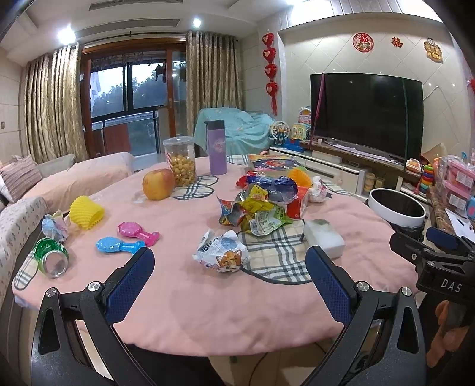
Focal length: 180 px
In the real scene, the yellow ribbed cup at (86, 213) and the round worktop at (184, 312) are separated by 13.0 inches, point to point.
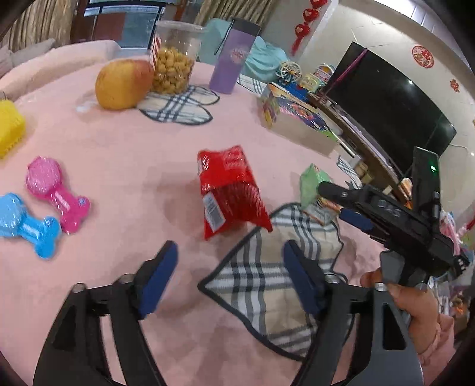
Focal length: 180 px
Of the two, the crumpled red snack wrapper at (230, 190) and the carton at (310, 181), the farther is the carton.
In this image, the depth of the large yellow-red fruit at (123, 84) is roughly 7.2 inches.
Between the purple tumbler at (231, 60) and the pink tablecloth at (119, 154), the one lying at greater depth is the purple tumbler.
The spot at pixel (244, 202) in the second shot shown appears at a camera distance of 5.7 inches.
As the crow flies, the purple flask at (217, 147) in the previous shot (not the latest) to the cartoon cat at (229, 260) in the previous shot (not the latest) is 18.0 inches.
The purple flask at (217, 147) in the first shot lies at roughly 24.3 inches from the camera.
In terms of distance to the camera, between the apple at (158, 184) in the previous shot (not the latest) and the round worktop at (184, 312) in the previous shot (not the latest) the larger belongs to the apple.
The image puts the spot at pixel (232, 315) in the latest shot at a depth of 4.8 inches.
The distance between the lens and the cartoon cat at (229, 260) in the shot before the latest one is 9.3 inches.
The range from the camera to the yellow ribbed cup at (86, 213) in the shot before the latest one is 13.1 inches.
